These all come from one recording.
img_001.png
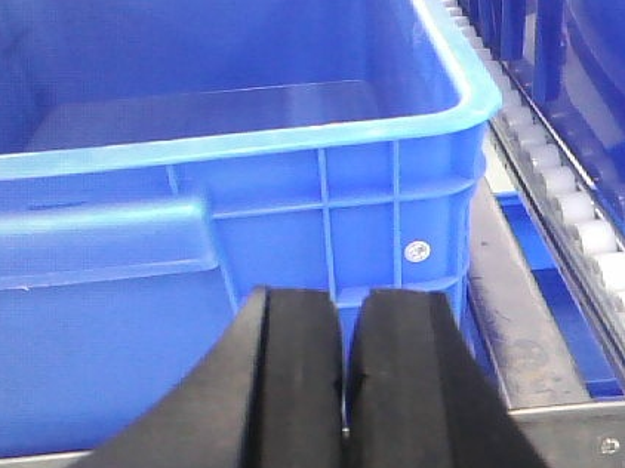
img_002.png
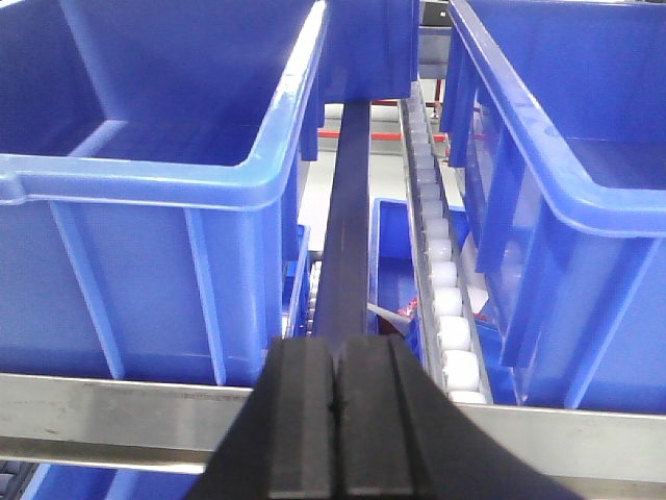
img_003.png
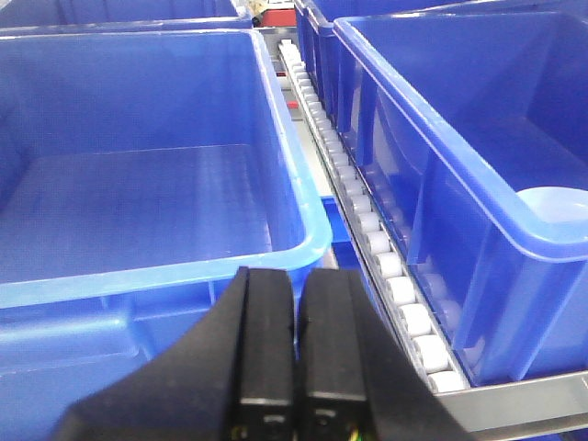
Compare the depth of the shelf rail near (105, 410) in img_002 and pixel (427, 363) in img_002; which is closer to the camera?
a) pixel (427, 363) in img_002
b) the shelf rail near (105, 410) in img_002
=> b
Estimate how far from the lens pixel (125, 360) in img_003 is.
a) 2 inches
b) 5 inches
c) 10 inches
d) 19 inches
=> c
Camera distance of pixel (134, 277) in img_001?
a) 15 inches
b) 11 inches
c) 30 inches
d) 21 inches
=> b
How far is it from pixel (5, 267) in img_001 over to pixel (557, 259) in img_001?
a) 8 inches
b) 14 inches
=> b
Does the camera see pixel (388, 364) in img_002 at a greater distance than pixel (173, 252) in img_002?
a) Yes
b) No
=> b
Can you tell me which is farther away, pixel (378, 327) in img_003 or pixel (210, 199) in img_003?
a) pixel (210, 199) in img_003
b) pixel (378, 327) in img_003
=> a
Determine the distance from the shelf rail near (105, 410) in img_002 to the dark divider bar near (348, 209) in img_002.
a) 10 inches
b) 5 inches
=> a
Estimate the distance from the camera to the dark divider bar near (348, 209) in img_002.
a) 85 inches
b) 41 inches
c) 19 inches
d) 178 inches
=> c
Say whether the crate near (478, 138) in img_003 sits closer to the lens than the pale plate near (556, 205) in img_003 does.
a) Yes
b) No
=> b
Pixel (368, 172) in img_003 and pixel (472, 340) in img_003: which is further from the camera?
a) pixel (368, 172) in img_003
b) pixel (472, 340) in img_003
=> a
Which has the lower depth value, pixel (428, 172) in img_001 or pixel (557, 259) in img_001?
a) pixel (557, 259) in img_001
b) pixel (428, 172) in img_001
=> b
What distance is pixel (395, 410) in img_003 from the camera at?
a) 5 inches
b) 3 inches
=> b
